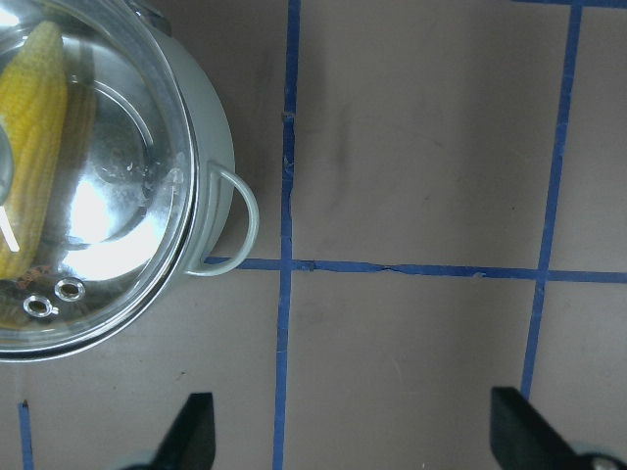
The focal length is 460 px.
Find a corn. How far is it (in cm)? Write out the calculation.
Location: (34, 127)
Opposite edges: (34, 29), (34, 257)
Span in the image = 257 - 29 = 228 px
Real span ~ 15.6 cm
Depth = focal length * real span / span in the image = 460 * 15.6 / 228 = 31.5 cm
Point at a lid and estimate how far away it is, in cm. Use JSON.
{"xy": [109, 226], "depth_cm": 35.4}
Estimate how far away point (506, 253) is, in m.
0.415
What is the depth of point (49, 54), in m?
0.300
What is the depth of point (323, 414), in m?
0.440
